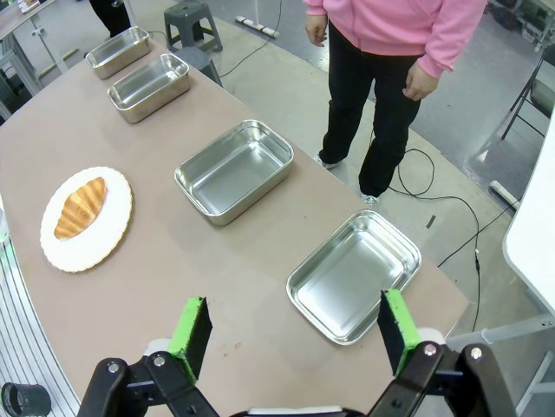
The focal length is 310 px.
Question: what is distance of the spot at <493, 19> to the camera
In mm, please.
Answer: 2544 millimeters

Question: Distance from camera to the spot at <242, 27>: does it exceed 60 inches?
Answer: yep

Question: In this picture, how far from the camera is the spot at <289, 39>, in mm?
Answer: 2251 millimeters

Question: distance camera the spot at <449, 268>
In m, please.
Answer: 1.375 meters

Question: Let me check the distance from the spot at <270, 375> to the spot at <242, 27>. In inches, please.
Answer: 106.7 inches

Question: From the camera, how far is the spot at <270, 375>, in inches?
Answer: 16.1 inches

